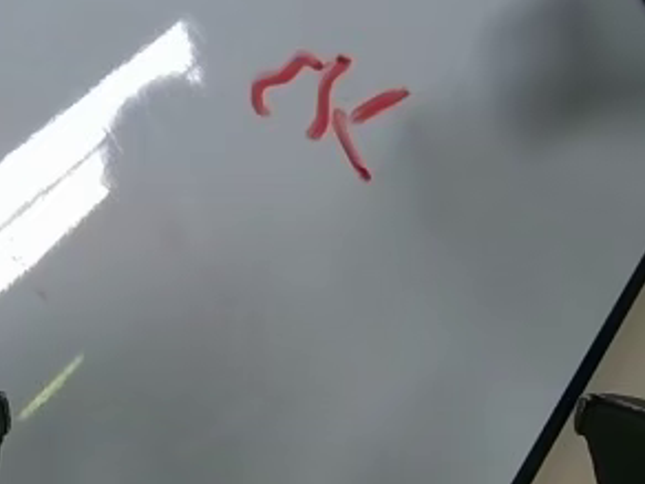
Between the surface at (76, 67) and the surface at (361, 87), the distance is 7 centimetres.
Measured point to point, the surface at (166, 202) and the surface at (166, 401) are 4 centimetres apart.
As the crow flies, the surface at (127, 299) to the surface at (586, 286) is 13 centimetres.
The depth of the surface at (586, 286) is 24 centimetres.
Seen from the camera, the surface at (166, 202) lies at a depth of 18 centimetres.
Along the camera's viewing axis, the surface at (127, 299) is 17 centimetres out.
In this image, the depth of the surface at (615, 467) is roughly 10 centimetres.
